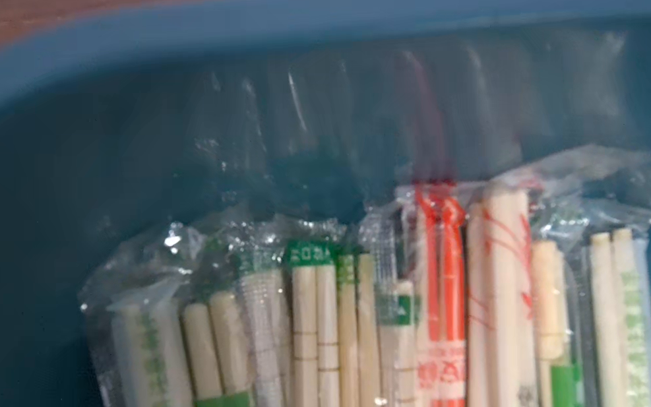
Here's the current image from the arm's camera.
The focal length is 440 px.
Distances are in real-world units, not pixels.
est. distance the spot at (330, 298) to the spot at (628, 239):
66 mm
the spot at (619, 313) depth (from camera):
94 mm
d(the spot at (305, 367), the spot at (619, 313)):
70 mm
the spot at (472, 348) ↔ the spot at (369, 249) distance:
28 mm
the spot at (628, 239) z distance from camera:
96 mm
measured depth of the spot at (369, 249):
91 mm
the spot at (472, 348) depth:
88 mm
